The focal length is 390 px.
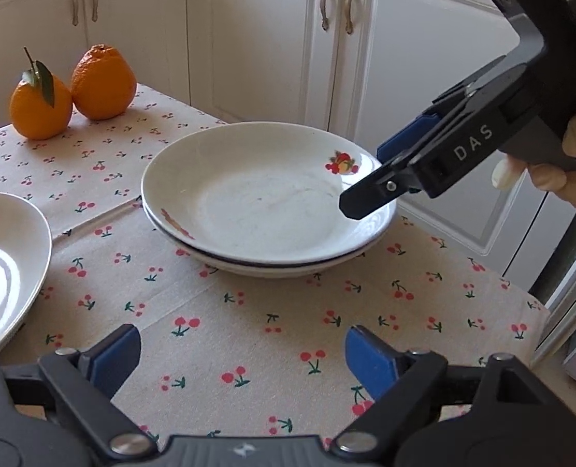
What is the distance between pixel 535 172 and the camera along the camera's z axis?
190 mm

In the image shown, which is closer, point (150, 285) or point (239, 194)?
point (150, 285)

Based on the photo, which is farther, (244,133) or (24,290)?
(244,133)

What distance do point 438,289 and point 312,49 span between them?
2.746ft

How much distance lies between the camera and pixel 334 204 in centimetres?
29.6

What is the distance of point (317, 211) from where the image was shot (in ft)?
0.957

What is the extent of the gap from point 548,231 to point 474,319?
663 millimetres

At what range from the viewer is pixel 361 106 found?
0.917 metres

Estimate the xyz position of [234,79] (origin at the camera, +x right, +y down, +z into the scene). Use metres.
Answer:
(-0.165, -0.502, 1.176)

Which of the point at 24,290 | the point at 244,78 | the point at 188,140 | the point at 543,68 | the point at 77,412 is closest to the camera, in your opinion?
the point at 77,412

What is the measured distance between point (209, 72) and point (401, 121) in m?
0.722

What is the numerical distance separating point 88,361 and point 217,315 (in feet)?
0.419

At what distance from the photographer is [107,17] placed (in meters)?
0.959

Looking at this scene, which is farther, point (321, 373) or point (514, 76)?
point (321, 373)

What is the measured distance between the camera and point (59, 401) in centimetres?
6.9

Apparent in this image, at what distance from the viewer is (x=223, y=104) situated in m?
1.273

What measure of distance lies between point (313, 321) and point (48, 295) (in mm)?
168

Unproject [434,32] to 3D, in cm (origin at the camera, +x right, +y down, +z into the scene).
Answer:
(31.8, -41.8, 69.0)

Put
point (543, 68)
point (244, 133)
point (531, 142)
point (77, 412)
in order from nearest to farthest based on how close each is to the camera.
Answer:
point (77, 412) → point (543, 68) → point (531, 142) → point (244, 133)

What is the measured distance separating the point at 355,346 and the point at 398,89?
0.823m

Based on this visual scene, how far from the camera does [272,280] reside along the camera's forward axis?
9.57 inches

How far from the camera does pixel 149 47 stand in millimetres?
1134

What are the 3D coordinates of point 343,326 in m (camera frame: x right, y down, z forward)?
(0.033, 0.054, 0.221)
